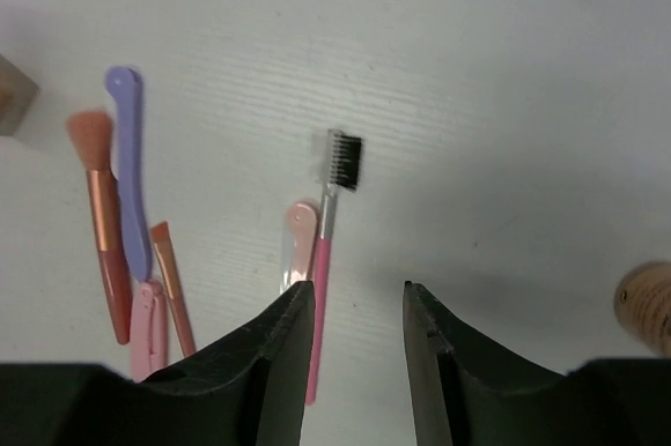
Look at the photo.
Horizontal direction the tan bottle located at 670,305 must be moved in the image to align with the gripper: left.
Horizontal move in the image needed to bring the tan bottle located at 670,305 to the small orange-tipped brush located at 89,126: left.
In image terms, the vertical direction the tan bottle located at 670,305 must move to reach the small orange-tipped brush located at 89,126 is up.
